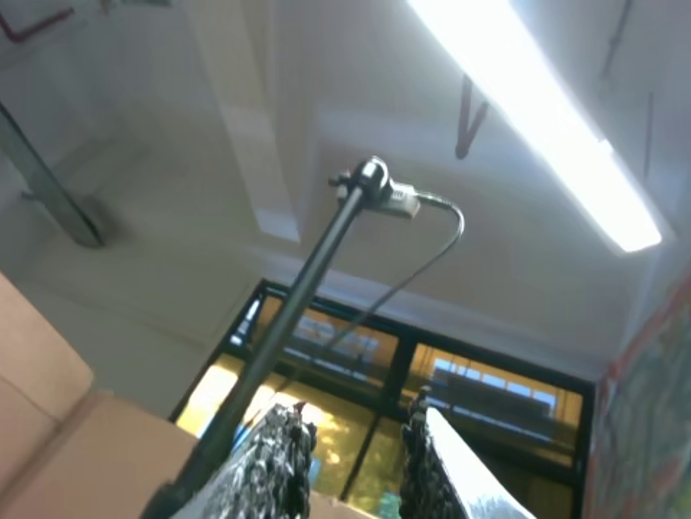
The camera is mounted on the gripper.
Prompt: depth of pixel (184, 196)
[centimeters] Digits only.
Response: 374.4

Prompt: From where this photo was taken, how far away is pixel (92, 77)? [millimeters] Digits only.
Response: 3308

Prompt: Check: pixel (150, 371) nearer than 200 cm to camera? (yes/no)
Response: no

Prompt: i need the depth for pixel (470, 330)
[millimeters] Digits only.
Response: 3128

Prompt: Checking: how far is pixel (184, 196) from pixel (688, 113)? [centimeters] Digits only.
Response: 329.0

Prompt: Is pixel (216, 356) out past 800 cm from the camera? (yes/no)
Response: no

